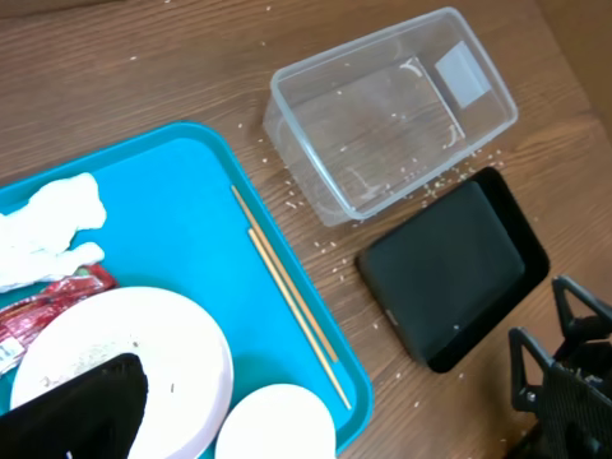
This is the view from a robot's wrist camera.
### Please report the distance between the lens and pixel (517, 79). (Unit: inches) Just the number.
27.9

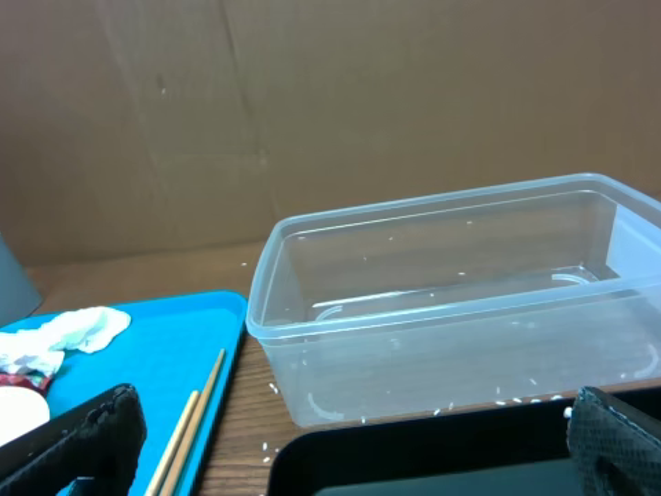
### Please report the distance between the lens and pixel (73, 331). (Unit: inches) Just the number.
18.2

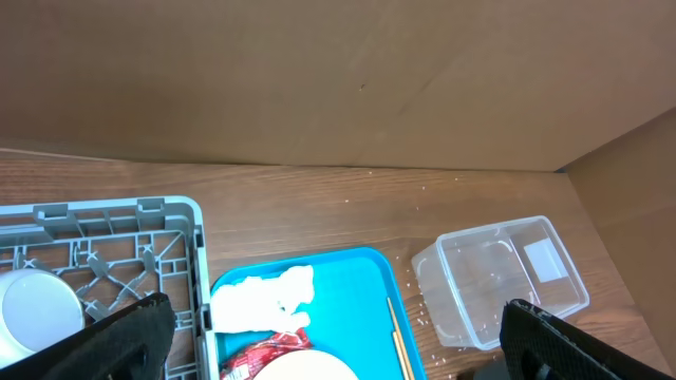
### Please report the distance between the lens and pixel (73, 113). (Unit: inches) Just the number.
16.1

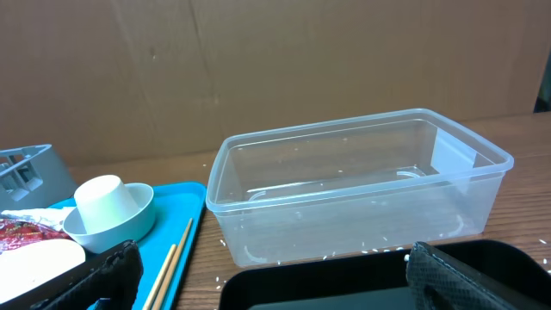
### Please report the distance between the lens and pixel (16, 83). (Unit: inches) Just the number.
23.8

